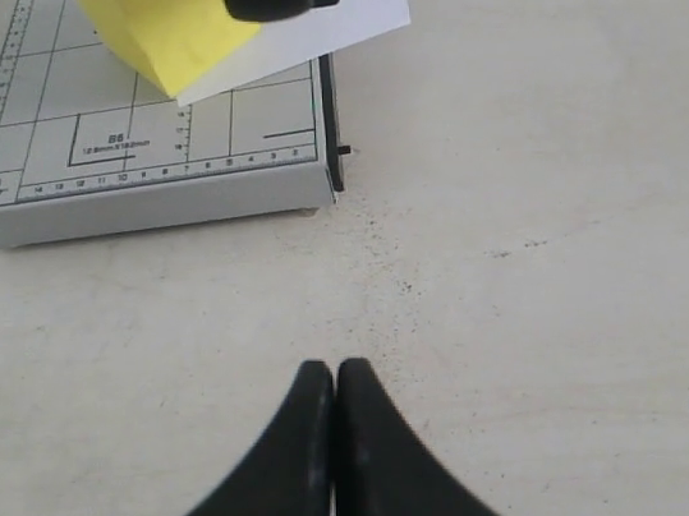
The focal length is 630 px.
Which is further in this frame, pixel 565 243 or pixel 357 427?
pixel 565 243

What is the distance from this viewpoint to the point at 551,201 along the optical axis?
0.958 ft

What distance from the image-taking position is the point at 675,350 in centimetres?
25.2

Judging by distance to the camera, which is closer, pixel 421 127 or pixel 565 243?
pixel 565 243

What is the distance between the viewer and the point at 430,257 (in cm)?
28.8

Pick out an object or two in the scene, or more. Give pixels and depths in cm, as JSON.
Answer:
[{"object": "cube", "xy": [155, 14], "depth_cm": 27.3}, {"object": "paper", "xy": [359, 0], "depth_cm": 32.3}]

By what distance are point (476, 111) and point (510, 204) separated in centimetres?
6.0

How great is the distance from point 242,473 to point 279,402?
0.190 metres

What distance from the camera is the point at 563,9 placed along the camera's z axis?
34.9 centimetres

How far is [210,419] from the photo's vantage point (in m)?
0.267

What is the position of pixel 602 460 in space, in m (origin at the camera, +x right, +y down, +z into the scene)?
(0.094, 0.074, 0.236)

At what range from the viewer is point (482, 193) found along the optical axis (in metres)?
0.300

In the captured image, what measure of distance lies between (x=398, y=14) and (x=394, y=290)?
0.458 feet

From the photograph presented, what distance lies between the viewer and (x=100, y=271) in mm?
312

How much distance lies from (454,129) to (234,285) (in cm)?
13.6

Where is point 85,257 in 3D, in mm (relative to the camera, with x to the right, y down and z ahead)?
(-130, 0, 317)

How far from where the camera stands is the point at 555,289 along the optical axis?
27.1cm

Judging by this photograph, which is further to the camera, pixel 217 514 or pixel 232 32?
pixel 232 32
